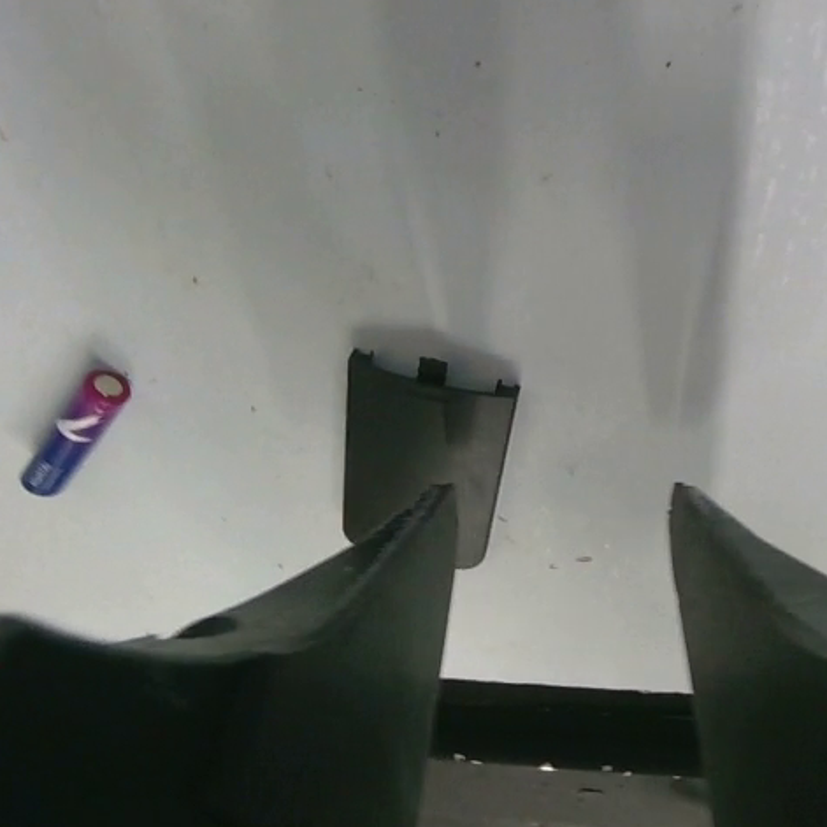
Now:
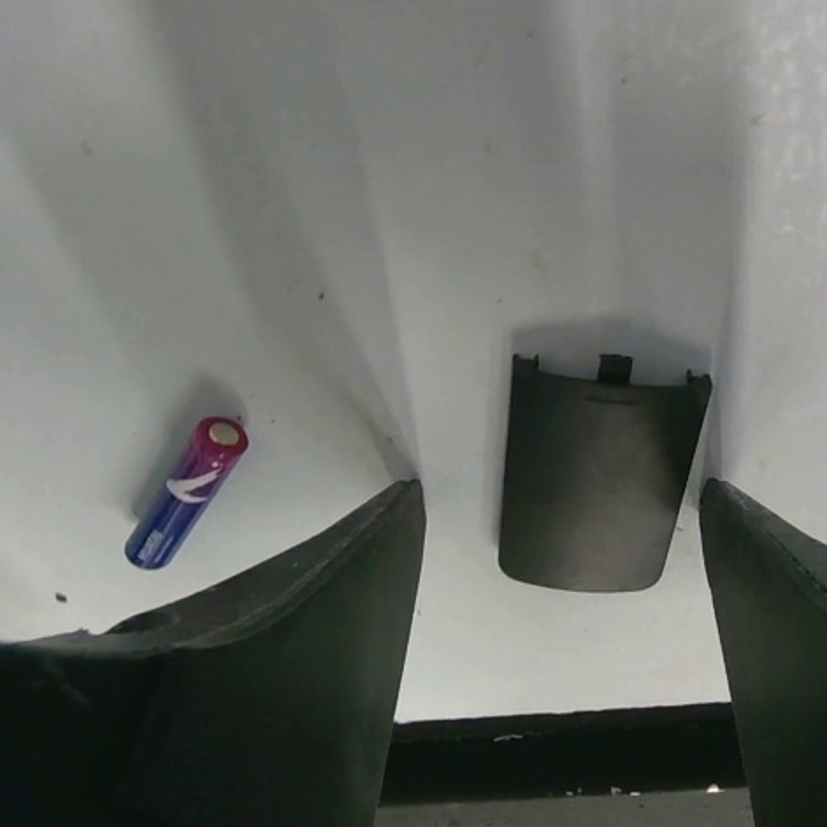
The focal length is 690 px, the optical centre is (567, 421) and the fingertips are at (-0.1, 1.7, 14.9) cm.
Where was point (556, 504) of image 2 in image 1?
[392, 484]
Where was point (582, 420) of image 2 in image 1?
[410, 412]
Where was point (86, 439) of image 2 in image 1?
out of view
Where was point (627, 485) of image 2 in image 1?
[452, 475]
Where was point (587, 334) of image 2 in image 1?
[410, 338]
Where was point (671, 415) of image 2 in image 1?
[485, 417]
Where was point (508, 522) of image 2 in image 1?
[350, 493]
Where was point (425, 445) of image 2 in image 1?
[282, 417]
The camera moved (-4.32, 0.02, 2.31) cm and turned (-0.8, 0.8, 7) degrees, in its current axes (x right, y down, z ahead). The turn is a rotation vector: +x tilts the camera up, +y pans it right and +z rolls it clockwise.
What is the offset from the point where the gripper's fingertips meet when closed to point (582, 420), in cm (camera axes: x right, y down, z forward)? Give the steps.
In image 1: (410, 412)
Lens distortion: small
Without the rotation = (410, 412) rotated by (0.8, -0.8, -7) degrees = (399, 422)
Parallax in x = 399 - 582 = -183 px
Pixels from centre = 399 - 567 = -168 px
Depth = (focal length × move right - pixels from centre × move ahead) / parallax = (690 × (-4.32) - (-168) × 2.31) / (-183) = (-2980.8 - (-388.08)) / (-183) = -2592.72 / (-183) = 14.2 cm
Right of the camera = (x - centre x) × depth / focal length = (582 - 567) × 14.2 / 690 = 0.3 cm
Down from the camera = (y - centre y) × depth / focal length = (420 - 421) × 14.2 / 690 = 0.0 cm
From the fingertips = (right, down, depth) - fingertips = (0.3, 0.0, 14.2) - (-0.1, 1.7, 14.9) = (0.4, -1.7, -0.7) cm
Between the fingers? maybe
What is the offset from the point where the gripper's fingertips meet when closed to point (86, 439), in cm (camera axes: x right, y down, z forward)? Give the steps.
In image 1: out of view, so can't triangulate
Depth by eye ≈ 14.4 cm
Right of the camera ≈ -10.2 cm
Down from the camera ≈ 0.4 cm
From the fingertips = (right, down, depth) - fingertips = (-10.2, 0.4, 14.4) - (-0.1, 1.7, 14.9) = (-10.1, -1.3, -0.5) cm
Between the fingers? no
